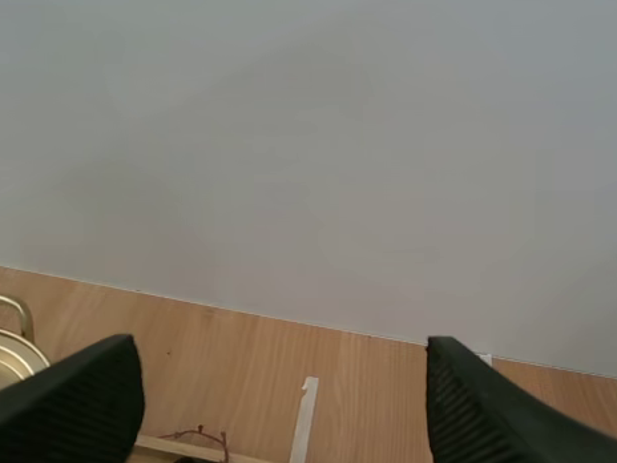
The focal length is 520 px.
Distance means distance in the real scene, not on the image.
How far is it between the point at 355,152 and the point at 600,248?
0.699 ft

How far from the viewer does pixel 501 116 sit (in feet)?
1.113

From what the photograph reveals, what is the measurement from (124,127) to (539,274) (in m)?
0.356

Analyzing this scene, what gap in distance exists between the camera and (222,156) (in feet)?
1.315

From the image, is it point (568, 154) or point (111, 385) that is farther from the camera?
point (568, 154)

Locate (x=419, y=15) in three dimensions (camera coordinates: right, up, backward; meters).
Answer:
(0.067, 0.131, -0.305)

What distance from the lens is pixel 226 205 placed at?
43.3 centimetres

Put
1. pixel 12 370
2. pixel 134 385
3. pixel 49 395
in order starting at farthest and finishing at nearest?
pixel 12 370 → pixel 134 385 → pixel 49 395

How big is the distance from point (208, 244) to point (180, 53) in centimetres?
17.6

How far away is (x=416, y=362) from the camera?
0.493 meters

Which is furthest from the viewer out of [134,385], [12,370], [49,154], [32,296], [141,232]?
[32,296]

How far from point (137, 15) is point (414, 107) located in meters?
0.191

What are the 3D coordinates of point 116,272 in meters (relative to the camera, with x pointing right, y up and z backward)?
(-0.186, -0.039, -0.515)

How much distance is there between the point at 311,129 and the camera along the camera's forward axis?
1.216 feet

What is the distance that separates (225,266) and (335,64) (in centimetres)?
22.6

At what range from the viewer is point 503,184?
0.374 m

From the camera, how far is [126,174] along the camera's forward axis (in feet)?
1.408

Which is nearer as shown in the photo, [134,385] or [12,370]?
[134,385]

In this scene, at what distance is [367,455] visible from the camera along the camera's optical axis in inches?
16.56

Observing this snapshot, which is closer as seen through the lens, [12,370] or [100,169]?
[12,370]

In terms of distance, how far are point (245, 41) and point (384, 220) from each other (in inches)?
6.83

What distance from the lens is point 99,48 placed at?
14.06 inches

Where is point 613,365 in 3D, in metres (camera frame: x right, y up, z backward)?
(0.299, -0.131, -0.486)
